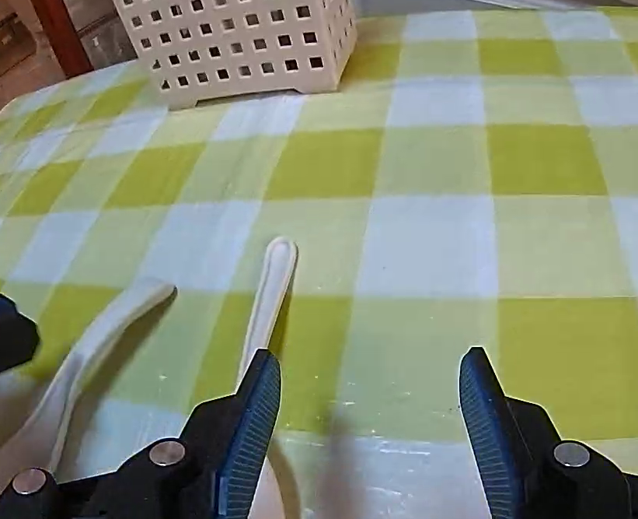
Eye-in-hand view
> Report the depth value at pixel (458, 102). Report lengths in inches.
10.3
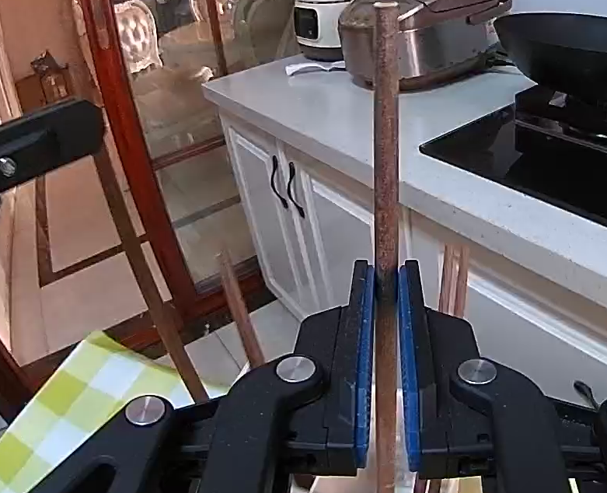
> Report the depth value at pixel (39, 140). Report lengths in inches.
5.1
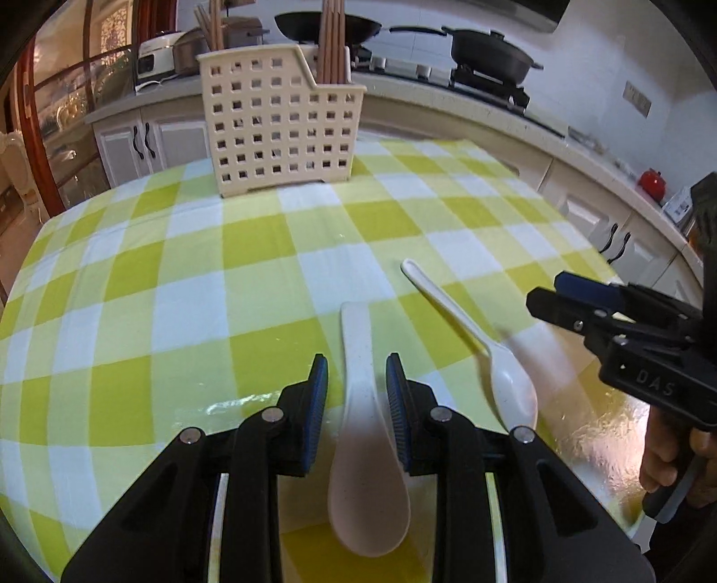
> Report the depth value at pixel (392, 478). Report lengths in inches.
4.0
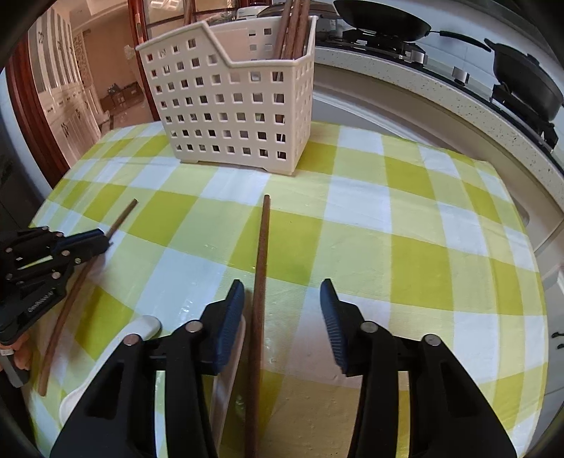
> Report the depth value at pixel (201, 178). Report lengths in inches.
8.1
